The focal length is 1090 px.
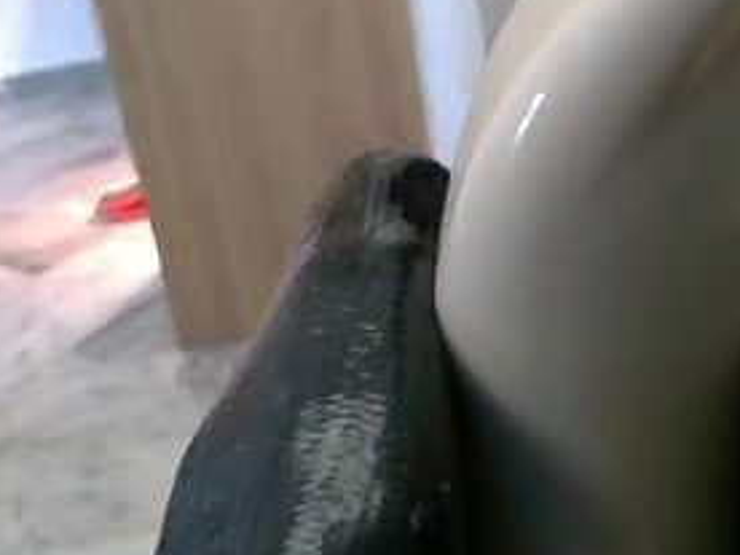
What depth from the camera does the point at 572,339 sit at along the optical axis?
0.199 feet

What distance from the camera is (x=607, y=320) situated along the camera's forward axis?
60 millimetres

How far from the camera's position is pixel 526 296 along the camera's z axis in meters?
0.060

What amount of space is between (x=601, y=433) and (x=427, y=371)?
1.1cm

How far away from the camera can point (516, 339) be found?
6.2cm

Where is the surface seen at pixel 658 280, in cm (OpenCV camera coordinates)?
(1.6, 0.0, 5.8)

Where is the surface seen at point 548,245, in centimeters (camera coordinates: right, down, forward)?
(1.0, -0.2, 5.8)

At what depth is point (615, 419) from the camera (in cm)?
6.3

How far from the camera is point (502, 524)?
0.070m

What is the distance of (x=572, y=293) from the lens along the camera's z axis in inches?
2.32

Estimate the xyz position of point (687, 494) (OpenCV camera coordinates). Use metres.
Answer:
(0.020, 0.013, 0.067)

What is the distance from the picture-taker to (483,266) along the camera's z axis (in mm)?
62

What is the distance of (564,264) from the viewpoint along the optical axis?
2.29 inches
